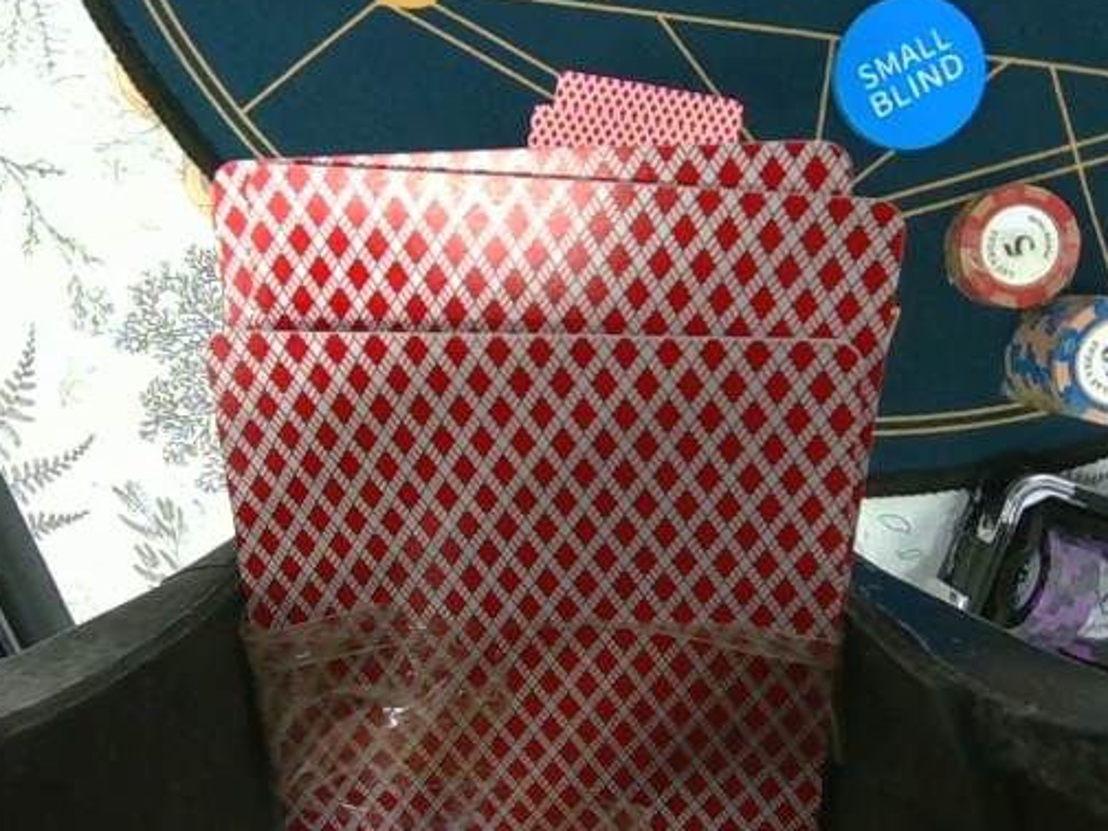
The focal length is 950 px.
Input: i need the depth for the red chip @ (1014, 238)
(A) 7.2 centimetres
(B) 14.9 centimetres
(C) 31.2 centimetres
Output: (C)
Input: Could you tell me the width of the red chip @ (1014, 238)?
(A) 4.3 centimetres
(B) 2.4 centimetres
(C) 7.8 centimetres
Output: (A)
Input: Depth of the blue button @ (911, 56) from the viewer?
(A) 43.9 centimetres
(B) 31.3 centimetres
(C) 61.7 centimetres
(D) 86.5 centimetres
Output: (B)
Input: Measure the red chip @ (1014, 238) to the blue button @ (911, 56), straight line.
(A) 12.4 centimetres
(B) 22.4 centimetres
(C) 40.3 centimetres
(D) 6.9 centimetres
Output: (D)
